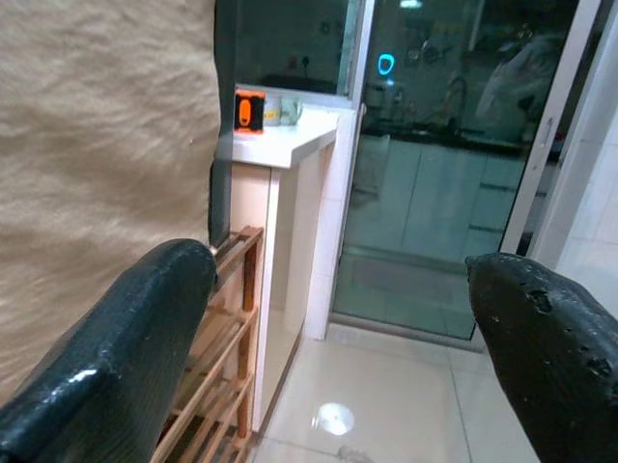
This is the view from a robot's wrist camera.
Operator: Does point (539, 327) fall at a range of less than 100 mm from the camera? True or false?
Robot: true
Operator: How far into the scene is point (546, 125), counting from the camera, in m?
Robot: 1.123 m
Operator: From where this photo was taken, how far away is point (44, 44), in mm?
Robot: 247 mm
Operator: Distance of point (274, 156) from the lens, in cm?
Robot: 70.1 cm
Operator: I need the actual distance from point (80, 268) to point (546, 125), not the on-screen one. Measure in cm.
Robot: 123.3 cm
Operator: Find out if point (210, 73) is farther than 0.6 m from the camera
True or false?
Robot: false
